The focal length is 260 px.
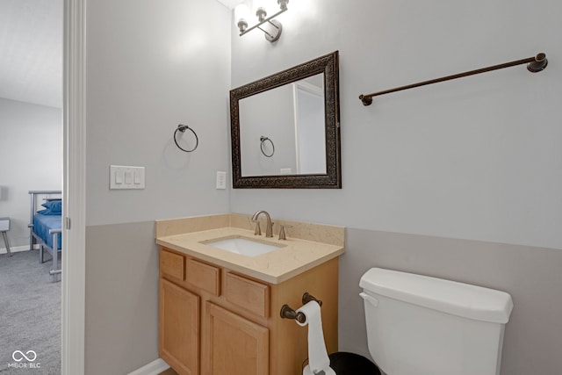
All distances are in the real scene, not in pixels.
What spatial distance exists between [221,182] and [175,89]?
2.18 feet

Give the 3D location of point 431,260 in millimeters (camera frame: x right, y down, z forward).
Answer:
(629, 304, 1066)

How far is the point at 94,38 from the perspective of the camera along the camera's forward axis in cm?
127

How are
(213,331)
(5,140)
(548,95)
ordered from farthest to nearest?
1. (5,140)
2. (213,331)
3. (548,95)

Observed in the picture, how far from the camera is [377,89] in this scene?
3.94ft

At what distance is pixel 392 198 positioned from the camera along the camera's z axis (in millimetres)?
1161

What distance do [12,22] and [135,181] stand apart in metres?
2.10

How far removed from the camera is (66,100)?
1210mm

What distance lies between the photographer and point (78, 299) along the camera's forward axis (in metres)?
1.23

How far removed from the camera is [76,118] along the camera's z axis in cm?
121

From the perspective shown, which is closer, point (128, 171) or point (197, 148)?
point (128, 171)

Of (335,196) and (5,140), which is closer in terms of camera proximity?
(335,196)

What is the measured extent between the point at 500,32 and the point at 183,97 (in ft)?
5.15

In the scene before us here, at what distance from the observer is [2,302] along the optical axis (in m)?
2.35

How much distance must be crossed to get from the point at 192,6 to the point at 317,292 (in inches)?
73.9

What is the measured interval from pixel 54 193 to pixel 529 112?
19.5 ft

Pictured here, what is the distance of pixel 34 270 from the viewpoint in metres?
3.24

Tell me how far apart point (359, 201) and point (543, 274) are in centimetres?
68

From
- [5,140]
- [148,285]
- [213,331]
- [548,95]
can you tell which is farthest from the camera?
[5,140]

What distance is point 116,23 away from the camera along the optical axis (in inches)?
52.8

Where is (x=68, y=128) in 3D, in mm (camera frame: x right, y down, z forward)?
(-1001, -278, 1205)

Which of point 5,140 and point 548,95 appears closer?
point 548,95

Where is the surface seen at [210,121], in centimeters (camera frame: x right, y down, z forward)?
(-49, -45, 176)
